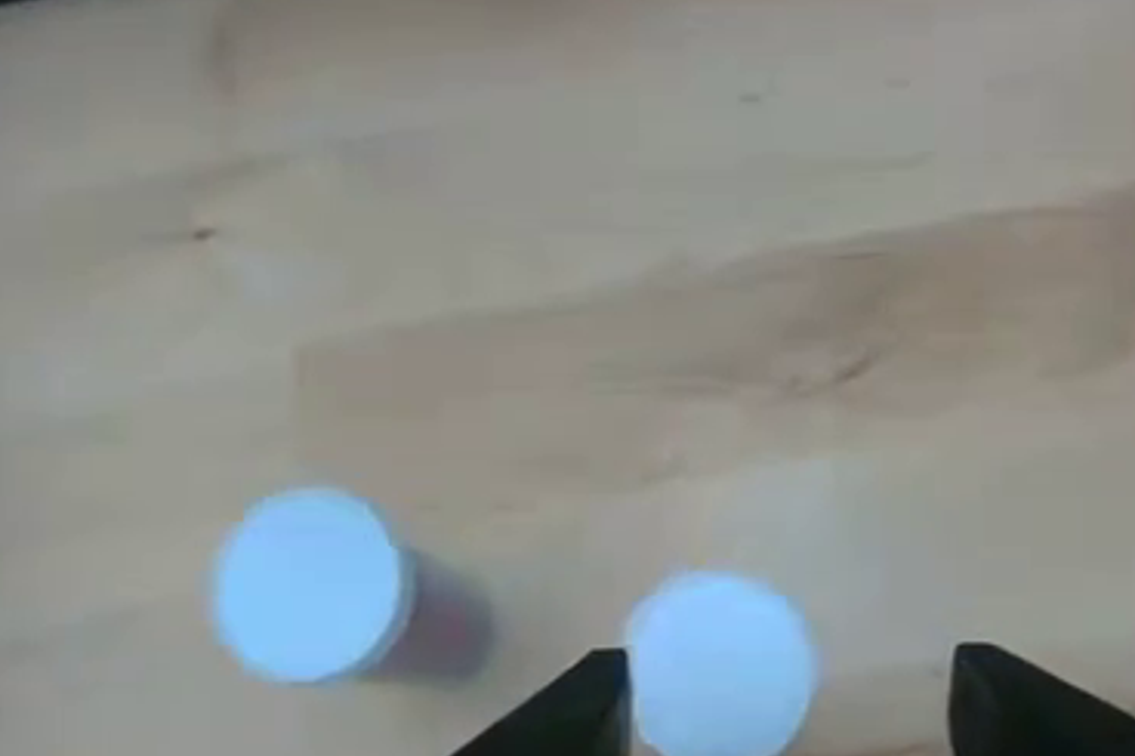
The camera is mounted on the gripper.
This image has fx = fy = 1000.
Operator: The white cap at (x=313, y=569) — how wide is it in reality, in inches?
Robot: 1.0 inches or so.
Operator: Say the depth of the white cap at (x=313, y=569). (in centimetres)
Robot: About 13.2 centimetres.
